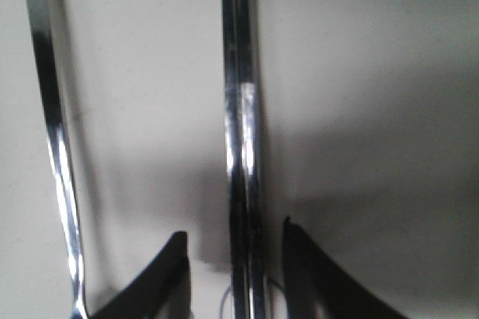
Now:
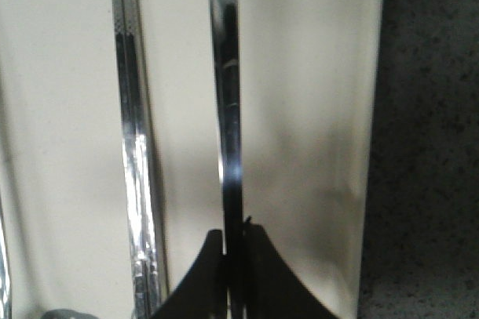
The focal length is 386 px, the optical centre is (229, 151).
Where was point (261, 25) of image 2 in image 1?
out of view
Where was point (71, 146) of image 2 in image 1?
[155, 101]
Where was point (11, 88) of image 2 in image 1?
[82, 30]
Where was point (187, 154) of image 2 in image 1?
[302, 109]
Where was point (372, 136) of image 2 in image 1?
out of view
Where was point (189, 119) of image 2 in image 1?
[309, 66]
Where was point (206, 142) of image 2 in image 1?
[328, 94]
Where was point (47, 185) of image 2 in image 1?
[125, 148]
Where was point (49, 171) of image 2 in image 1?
[128, 131]
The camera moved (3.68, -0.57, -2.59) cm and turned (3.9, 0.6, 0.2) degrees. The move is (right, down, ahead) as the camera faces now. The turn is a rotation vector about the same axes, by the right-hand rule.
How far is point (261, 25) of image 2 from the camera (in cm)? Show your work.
Same point in image 1: out of view, so can't triangulate
Estimated depth ≈ 13.1 cm
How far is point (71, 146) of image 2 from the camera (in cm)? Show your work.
Same point in image 1: (155, 101)
Lens distortion: small
Corrected for the turn = (155, 101) rotated by (-3.9, -0.6, -0.2) degrees = (151, 128)
Shift in x = 151 - 71 = 80 px
Pixels from centre = 151 - 229 = -78 px
Depth = (focal length × move right - pixels from centre × move ahead) / shift = (386 × 3.68 - (-78) × (-2.59)) / 80 = (1420.48 - 202.02) / 80 = 1218.46 / 80 = 15.2 cm
